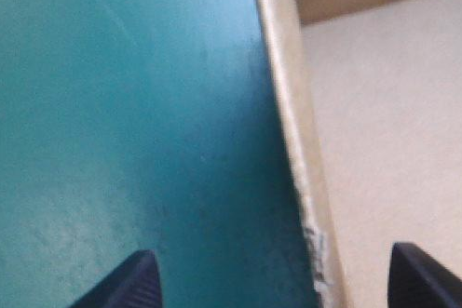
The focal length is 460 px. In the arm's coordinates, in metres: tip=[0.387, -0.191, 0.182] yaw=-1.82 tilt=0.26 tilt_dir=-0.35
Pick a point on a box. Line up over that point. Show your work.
Box: at (421, 73)
Where the gripper would land: (267, 201)
Gap right in the picture: about 0.074 m
Gap up in the picture: about 0.059 m
Picture right, in the arm's axes = (cos(yaw), sin(yaw)) = (cos(-1.82), sin(-1.82)) = (-0.247, -0.969)
Picture up, in the arm's axes = (-sin(yaw), cos(yaw)) = (0.969, -0.247)
Move = gap right * picture right + gap up * picture up = 0.074 * (-0.247, -0.969) + 0.059 * (0.969, -0.247) = (0.039, -0.086) m
Target = tip + move = (0.387, -0.191) + (0.039, -0.086) = (0.426, -0.277) m
Distance to move = sqrt(0.039^2 + (-0.086)^2) = 0.094 m
Lined up before the move (within 0.02 m)? 0.094 >= 0.02, so no
